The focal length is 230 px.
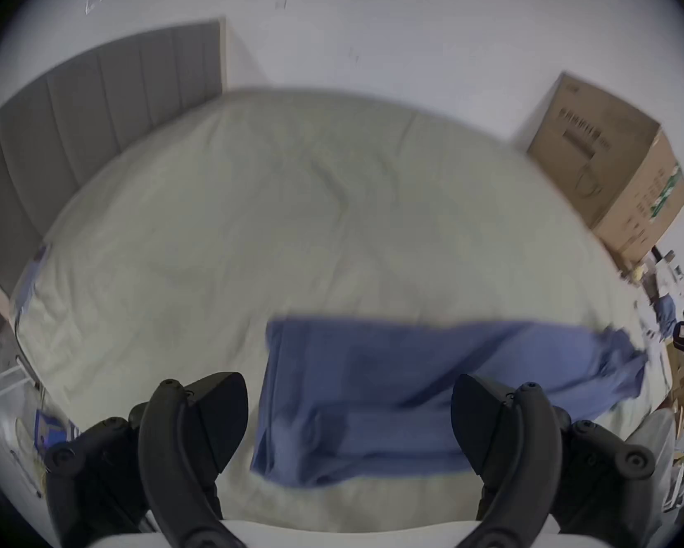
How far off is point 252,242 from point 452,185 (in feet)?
1.22

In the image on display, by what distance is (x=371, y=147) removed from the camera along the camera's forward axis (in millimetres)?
441

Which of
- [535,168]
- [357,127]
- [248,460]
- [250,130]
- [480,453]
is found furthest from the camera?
[535,168]

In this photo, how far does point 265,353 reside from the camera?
19.2cm

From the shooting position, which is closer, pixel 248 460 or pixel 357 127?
pixel 248 460

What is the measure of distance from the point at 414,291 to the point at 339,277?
84 millimetres

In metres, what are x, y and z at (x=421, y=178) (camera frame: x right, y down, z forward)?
(0.146, -0.175, 0.392)

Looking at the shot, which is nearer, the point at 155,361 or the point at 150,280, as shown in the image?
the point at 155,361

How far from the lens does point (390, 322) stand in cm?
22.3

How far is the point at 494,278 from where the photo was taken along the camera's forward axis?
276mm

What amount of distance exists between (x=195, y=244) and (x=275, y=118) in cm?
43.8

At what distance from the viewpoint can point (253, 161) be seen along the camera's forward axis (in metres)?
0.36

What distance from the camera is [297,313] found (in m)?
0.22

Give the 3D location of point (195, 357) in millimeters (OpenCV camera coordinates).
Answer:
(-132, 76, 178)

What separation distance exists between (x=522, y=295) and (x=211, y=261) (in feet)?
1.33

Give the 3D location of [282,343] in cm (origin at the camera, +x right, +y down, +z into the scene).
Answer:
(-5.2, 6.0, 19.4)

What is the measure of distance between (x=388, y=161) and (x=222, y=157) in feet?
1.03

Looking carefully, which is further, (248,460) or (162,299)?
(162,299)

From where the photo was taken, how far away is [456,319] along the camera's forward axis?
0.23 m

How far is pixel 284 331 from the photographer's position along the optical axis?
20.0 centimetres

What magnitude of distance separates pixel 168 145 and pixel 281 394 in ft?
1.92

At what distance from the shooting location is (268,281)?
234mm

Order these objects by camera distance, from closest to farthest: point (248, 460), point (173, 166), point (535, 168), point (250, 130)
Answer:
point (248, 460) → point (173, 166) → point (250, 130) → point (535, 168)
